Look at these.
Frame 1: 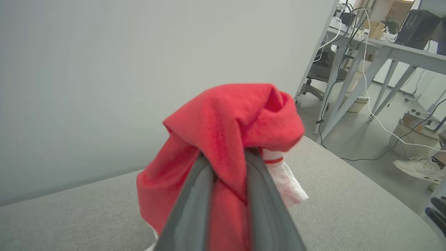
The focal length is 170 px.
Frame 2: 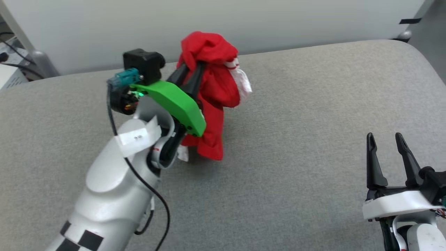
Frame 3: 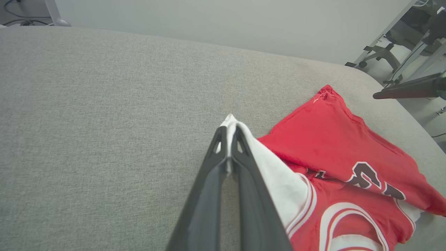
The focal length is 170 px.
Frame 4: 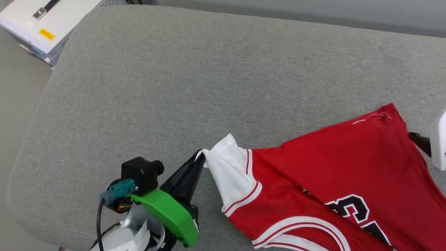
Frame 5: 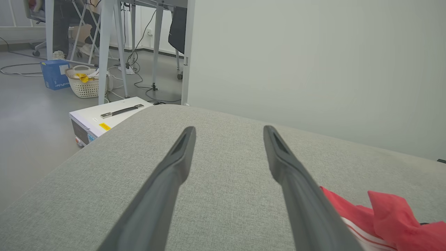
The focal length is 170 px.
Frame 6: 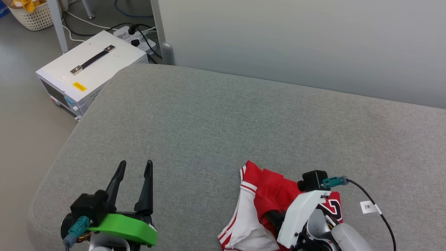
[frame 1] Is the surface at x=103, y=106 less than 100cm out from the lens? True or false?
true
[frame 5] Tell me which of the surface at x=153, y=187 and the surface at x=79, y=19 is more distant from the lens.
the surface at x=79, y=19
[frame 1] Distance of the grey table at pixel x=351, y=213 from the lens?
37.1cm
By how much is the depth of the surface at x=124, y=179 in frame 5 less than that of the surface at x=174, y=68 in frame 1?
20.1cm
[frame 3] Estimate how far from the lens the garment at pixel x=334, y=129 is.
30.1cm
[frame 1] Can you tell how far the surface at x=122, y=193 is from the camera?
29.4cm
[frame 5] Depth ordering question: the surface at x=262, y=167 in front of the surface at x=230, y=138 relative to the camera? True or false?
true
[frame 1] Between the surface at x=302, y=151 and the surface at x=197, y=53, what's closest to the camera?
the surface at x=197, y=53
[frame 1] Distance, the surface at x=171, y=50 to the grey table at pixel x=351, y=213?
56.7cm
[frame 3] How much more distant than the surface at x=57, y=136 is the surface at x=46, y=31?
9.9cm
